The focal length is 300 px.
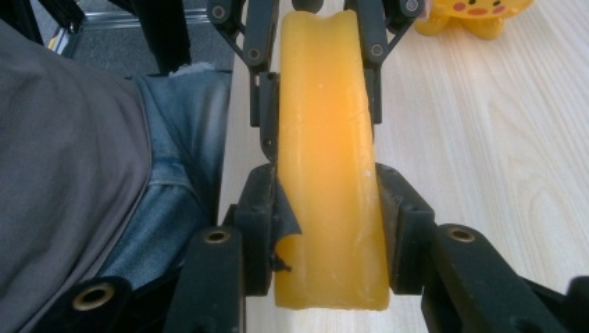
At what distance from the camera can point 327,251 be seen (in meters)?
0.077

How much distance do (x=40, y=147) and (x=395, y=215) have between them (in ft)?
0.807

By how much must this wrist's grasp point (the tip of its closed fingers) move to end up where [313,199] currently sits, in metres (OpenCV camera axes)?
(-0.004, 0.003, -0.029)

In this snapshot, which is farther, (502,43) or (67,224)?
(502,43)

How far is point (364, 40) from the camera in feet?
0.386

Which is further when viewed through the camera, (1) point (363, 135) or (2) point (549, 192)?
(2) point (549, 192)

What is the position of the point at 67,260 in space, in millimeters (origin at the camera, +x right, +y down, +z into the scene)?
(-166, 69, 219)

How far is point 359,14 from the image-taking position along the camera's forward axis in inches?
4.80

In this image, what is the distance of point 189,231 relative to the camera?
27.8 cm

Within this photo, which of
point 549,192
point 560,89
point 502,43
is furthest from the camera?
point 502,43

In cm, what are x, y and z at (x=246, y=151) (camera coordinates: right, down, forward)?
(-4.0, -1.2, 25.8)

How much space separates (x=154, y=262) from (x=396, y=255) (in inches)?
9.38

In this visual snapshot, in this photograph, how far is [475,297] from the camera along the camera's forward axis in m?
0.050

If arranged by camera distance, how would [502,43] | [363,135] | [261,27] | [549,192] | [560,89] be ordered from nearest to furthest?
[363,135]
[261,27]
[549,192]
[560,89]
[502,43]

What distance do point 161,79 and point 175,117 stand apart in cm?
5.6

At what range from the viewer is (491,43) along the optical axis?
0.990 ft

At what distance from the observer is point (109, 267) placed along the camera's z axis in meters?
0.240

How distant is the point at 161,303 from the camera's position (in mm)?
62

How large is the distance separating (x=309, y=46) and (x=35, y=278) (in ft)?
0.788

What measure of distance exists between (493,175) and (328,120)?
0.213m

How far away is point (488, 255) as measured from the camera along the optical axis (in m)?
0.061

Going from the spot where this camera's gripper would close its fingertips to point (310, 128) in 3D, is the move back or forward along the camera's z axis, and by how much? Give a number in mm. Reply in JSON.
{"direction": "back", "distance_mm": 19}

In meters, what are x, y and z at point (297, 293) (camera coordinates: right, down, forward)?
(0.001, 0.032, 0.075)

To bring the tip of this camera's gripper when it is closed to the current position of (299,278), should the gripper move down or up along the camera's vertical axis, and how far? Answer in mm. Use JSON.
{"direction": "down", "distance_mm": 22}

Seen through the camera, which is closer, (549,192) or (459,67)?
(549,192)

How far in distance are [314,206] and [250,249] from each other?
0.070 feet

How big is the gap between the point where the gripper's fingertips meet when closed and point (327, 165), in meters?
0.026
